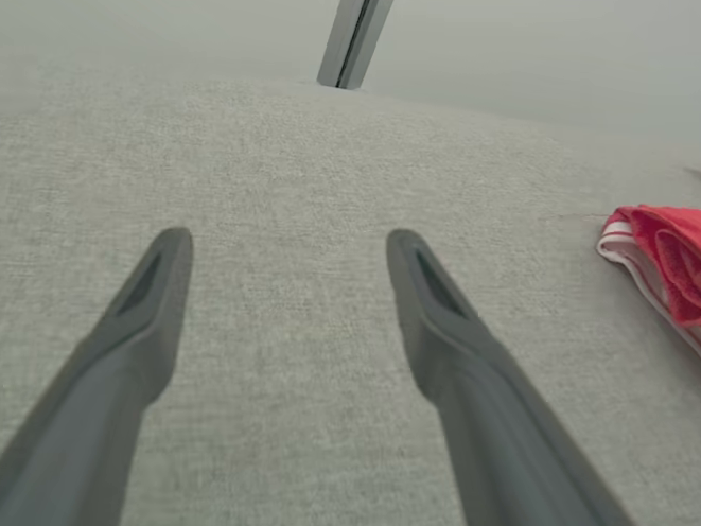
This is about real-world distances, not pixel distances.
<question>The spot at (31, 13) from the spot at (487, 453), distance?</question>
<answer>65.2 cm</answer>
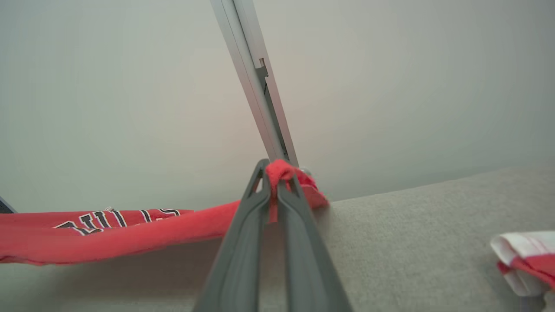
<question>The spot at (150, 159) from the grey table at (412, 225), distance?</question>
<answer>58.3 cm</answer>
